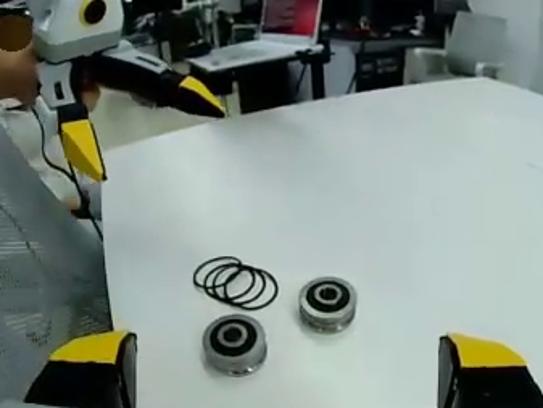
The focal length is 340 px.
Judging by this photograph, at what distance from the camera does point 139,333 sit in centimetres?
23.7

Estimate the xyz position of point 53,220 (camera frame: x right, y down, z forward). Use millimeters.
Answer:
(-214, 21, 287)

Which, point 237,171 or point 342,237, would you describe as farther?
point 237,171

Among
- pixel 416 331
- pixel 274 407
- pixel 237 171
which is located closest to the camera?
pixel 274 407

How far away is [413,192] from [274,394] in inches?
10.96

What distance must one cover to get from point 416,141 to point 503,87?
60.9 cm

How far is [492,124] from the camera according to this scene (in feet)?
1.805

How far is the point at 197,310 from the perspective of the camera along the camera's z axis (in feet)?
0.840

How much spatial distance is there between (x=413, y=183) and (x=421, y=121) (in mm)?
243

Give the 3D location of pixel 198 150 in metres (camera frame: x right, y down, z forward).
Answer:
(-0.113, -0.081, 0.515)

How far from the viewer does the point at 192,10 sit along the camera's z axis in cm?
296.1

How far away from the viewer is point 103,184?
443mm

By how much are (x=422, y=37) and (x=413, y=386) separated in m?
2.274

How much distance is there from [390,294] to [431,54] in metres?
2.097

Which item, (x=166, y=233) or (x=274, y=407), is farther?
(x=166, y=233)

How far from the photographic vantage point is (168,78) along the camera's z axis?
0.270 metres

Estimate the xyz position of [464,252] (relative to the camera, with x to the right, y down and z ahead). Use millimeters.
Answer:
(179, 49, 281)

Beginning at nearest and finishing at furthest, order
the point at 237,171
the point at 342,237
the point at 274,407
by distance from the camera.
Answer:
the point at 274,407 < the point at 342,237 < the point at 237,171

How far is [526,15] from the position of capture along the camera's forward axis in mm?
1467

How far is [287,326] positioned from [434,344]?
10.7 centimetres

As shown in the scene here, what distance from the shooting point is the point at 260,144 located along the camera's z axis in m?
0.519

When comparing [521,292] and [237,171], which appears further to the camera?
[237,171]

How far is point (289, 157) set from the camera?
1.552 feet
